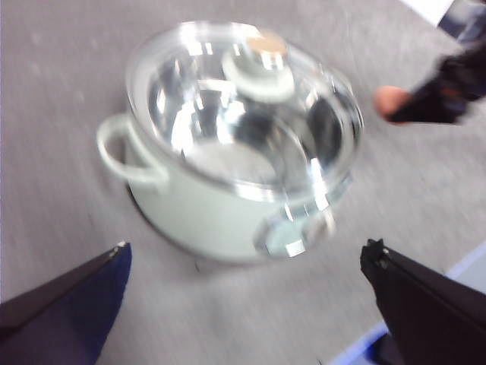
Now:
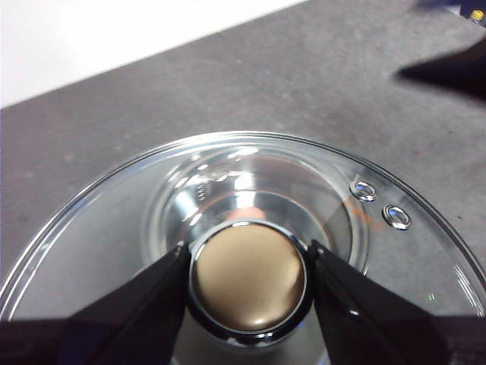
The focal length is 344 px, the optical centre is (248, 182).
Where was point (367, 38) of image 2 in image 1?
[354, 18]
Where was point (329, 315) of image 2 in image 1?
on the gripper
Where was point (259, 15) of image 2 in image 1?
out of view
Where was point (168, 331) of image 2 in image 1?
on the gripper
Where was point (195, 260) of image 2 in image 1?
moved
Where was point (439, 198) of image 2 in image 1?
[403, 156]
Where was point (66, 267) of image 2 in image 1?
out of view
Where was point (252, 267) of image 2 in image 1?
out of view
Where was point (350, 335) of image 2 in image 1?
on the gripper
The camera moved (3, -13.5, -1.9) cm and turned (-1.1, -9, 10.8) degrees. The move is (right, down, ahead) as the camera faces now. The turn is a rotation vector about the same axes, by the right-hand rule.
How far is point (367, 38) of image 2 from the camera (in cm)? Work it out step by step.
In image 1: (354, 18)
Lens distortion: small
With the camera's turn undone = (354, 18) rotated by (1.1, 9, -10.8) degrees = (381, -23)
Parallax in y = -23 - 38 = -61 px
Pixels from centre = -23 - 182 = -205 px
Depth = (focal length * move down - pixels from centre * move ahead) / parallax = (344 * (-13.5) - (-205) * (-1.9)) / (-61) = (-4644 - 389.5) / (-61) = -5033.5 / (-61) = 82.5 cm
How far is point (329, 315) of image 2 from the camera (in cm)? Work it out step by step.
In image 1: it moves with the camera, so can't triangulate
Depth by eye: about 10.2 cm
